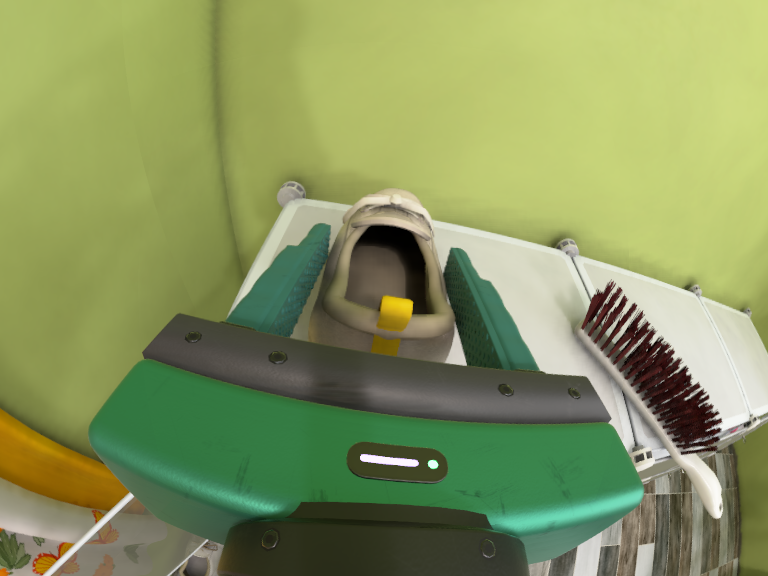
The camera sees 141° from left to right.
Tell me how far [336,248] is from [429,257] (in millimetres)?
58

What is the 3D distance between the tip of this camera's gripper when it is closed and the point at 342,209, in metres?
0.219

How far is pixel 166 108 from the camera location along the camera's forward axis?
254 millimetres

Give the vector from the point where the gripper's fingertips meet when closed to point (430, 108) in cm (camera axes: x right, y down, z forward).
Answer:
(5.3, -19.3, 12.7)

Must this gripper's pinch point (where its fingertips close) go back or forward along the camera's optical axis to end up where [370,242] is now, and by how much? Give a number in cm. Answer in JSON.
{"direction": "forward", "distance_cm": 9.3}

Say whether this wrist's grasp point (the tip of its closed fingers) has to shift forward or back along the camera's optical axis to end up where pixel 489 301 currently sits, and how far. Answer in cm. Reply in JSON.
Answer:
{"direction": "back", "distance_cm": 6.5}

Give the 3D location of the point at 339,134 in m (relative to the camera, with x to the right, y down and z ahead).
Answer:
(-0.057, -0.198, 0.368)

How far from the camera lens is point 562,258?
419 millimetres

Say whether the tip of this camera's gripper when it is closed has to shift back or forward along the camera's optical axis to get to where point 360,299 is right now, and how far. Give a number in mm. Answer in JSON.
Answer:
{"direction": "forward", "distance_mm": 33}

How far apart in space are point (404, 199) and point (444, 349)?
112 mm

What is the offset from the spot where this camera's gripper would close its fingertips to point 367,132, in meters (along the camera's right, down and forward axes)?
(-0.024, -0.173, 0.157)

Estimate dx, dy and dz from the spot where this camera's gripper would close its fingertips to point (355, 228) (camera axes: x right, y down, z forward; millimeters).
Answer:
(-21, -14, -8)

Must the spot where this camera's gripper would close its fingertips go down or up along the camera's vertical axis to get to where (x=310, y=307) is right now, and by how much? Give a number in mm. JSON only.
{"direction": "down", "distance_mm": 42}

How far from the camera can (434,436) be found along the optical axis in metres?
0.058

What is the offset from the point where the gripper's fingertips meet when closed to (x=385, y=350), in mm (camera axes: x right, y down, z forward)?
(-2, 52, -67)

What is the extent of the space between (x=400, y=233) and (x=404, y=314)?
21.0 cm

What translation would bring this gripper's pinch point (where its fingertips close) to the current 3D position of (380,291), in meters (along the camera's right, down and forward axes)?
(-0.006, 0.027, 0.043)

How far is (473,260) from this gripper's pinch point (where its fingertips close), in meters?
0.200

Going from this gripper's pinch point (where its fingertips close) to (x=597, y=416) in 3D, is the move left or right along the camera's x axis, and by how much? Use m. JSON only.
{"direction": "right", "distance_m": 0.057}

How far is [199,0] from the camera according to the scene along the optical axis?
0.665 ft
